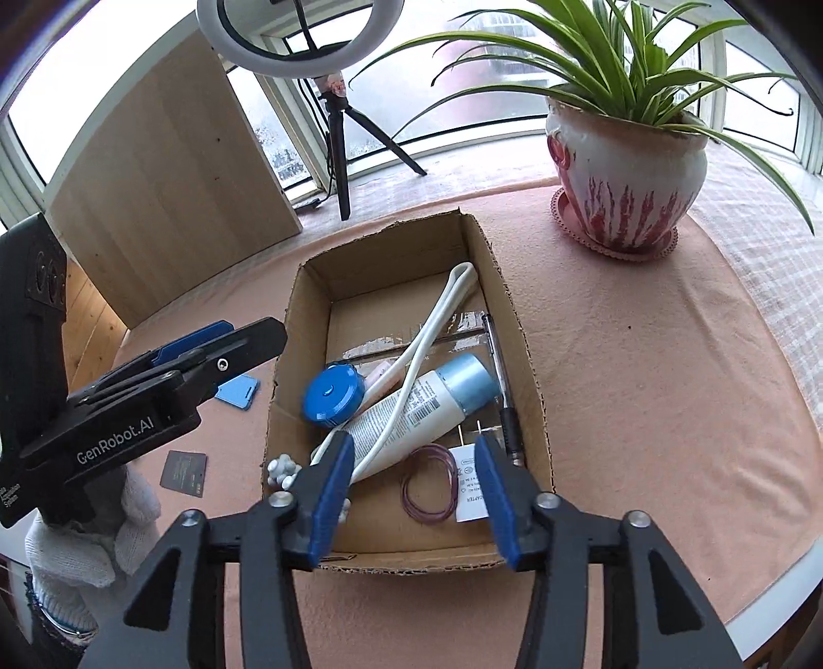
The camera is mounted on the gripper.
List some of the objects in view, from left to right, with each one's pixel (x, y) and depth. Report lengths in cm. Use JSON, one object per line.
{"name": "dark gray card", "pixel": [183, 472], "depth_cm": 28.3}
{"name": "blue round lid", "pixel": [334, 396], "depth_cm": 22.9}
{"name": "cardboard box", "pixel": [364, 299], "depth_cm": 31.8}
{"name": "white cable", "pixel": [463, 277], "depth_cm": 27.1}
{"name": "blue round lid", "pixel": [467, 380], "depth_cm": 20.9}
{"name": "black pen", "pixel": [510, 425], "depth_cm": 20.2}
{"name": "pink plant saucer", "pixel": [564, 215], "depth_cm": 30.5}

